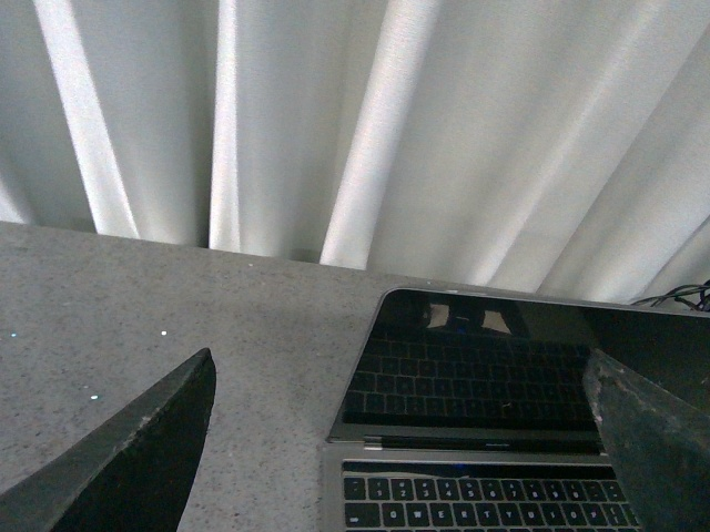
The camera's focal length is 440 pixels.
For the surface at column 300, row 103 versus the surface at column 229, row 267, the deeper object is the surface at column 229, row 267.
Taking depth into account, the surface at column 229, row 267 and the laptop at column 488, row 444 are 324 mm apart.
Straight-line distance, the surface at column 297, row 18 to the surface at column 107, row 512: 382 mm.
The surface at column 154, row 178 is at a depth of 445 mm.
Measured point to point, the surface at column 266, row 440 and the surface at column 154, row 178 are 280 mm apart.
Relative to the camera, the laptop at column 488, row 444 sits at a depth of 388 mm.
